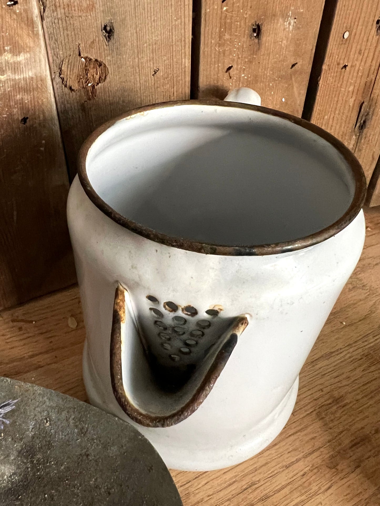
Give me the range from the camera to the rusted rim of pitcher at pixel [222, 247].
[A] 12.8 centimetres
[B] 27.2 centimetres
Answer: [B] 27.2 centimetres
What's the depth of the pitcher base at pixel [206, 455] in this frame?
[A] 18.5 centimetres
[B] 4.6 centimetres
[C] 37.1 centimetres
[D] 9.2 centimetres
Answer: [C] 37.1 centimetres
Please report the distance between the lens and the spot at pixel [82, 45].
[A] 36.8 centimetres
[B] 19.9 centimetres
Answer: [A] 36.8 centimetres
What's the distance from my viewpoint to the spot at pixel [105, 21]?
[A] 36.6 centimetres
[B] 72.1 centimetres
Answer: [A] 36.6 centimetres
Distance of the spot at pixel [26, 152] from the lens?
[A] 38.9 centimetres
[B] 20.5 centimetres
Answer: [A] 38.9 centimetres
